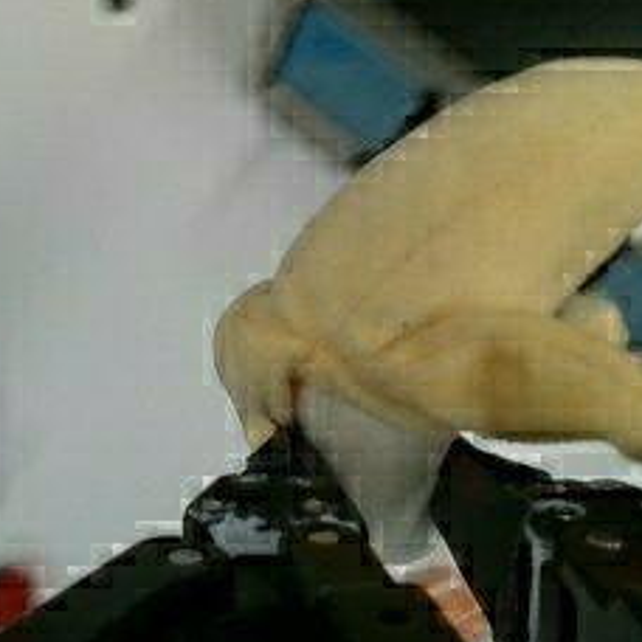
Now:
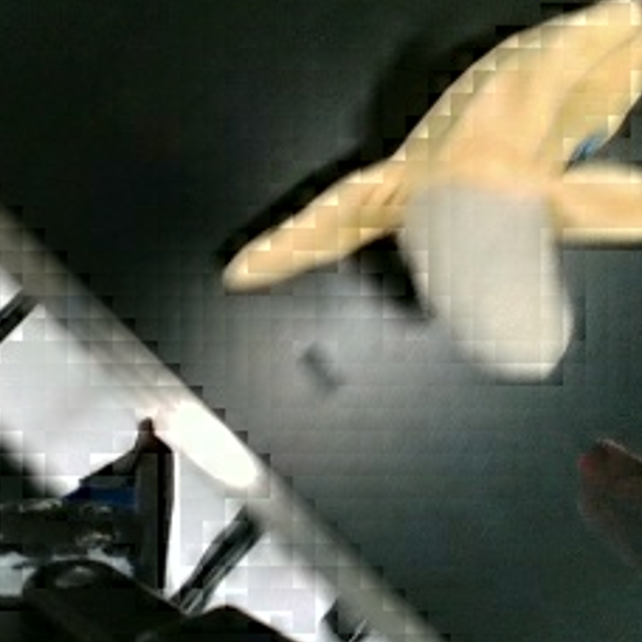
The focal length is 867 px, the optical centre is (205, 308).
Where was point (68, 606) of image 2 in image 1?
on the gripper
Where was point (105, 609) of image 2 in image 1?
on the gripper
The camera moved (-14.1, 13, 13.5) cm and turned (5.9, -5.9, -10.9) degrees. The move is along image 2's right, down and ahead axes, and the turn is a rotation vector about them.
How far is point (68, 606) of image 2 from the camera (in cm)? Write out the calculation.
Match in image 1: it moves with the camera, so can't triangulate
Depth ≈ 9.7 cm
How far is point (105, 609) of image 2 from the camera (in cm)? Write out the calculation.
Match in image 1: it moves with the camera, so can't triangulate
Depth ≈ 9.6 cm
